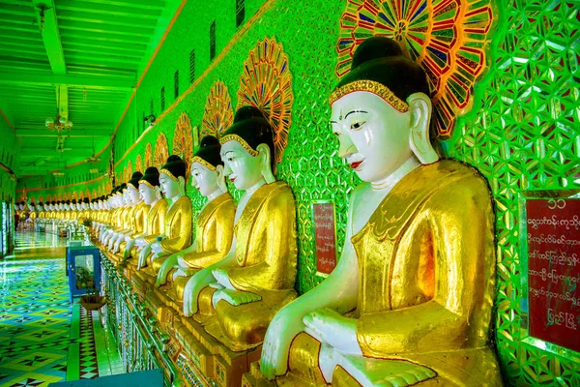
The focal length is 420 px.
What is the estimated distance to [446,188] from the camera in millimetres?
1345

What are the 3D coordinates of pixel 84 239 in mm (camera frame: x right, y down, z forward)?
(-5931, 1326, 12070)

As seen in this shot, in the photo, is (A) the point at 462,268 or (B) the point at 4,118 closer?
(A) the point at 462,268

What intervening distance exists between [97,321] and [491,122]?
6492 mm

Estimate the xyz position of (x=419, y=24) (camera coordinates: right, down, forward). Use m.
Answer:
(0.51, -0.66, 1.65)

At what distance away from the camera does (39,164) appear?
24.4m

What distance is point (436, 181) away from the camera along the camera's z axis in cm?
139

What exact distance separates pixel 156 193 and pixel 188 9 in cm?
234

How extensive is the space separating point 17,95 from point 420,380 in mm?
13044

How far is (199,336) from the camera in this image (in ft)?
7.23

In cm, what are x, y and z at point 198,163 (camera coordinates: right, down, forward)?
(-75, -25, 345)

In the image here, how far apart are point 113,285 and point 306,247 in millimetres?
4094

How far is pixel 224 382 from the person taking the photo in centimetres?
188

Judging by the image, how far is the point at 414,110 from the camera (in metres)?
1.50

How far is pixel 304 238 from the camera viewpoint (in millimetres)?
2461

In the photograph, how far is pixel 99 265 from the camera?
7.32m

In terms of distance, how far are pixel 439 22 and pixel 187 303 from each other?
1983 mm

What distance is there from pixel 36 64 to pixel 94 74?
1.07 meters

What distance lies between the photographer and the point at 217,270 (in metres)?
2.35

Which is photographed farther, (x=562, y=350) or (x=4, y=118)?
(x=4, y=118)

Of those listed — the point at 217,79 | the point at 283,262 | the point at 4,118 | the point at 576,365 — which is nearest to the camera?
the point at 576,365

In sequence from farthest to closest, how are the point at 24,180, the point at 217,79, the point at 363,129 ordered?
the point at 24,180, the point at 217,79, the point at 363,129

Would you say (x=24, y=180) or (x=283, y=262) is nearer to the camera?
(x=283, y=262)
